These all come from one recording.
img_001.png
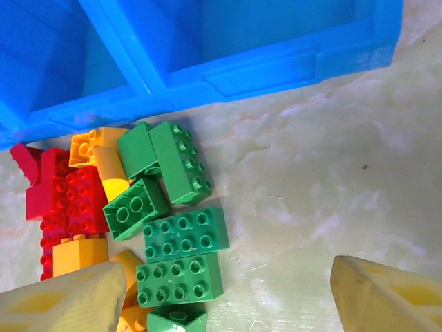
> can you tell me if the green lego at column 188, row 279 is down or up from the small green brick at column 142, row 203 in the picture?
Down
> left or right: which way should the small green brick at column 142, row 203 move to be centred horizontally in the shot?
Right
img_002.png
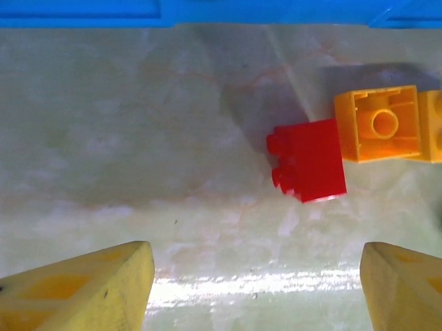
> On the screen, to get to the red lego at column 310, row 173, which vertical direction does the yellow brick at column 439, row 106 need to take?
Down
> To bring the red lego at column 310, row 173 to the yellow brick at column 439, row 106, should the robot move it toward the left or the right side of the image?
Right
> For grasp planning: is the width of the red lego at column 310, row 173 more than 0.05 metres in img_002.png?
No
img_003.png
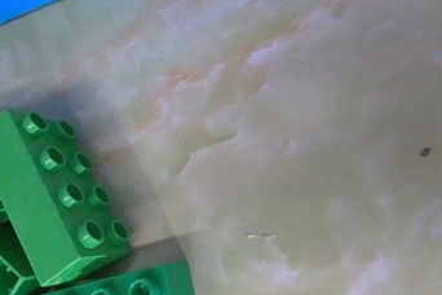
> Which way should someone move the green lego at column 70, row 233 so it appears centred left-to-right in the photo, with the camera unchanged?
Right
